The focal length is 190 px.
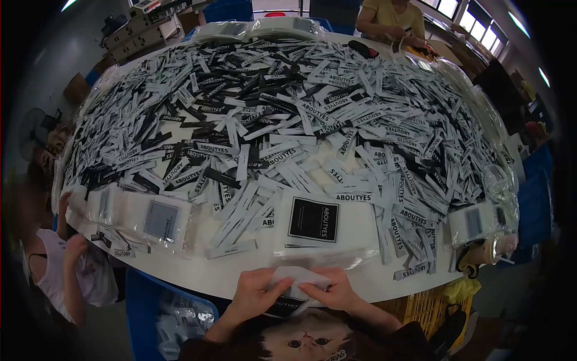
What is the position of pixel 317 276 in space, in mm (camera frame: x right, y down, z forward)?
(51, 154, 261)

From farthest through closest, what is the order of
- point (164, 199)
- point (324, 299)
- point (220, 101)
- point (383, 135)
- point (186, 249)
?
point (220, 101) > point (383, 135) > point (164, 199) > point (186, 249) > point (324, 299)

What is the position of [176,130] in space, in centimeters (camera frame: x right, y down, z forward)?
(-35.4, -16.0, 51.1)

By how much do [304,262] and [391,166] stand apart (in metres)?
0.313

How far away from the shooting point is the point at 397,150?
1.478 feet

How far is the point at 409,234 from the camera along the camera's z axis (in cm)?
37.8

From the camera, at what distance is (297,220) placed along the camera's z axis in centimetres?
37.5

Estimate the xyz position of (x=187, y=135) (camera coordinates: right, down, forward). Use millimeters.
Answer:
(-301, -134, 496)

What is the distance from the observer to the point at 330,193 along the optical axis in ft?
1.417

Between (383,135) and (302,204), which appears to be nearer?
(302,204)

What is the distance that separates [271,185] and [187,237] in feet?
0.765

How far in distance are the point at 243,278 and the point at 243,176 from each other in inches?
8.83

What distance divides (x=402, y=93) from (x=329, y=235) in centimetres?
53.2

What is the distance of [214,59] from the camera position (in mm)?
628

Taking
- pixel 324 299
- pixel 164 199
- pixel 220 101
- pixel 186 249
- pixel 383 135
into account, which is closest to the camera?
pixel 324 299

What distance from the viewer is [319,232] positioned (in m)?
0.376

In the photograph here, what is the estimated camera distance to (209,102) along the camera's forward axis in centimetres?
54.5

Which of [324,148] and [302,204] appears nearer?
[302,204]

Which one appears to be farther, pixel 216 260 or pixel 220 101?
pixel 220 101

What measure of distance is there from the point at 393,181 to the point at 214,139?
0.503 metres

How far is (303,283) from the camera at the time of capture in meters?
0.265

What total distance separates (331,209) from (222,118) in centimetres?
40.2

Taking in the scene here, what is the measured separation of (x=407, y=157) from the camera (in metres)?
0.448
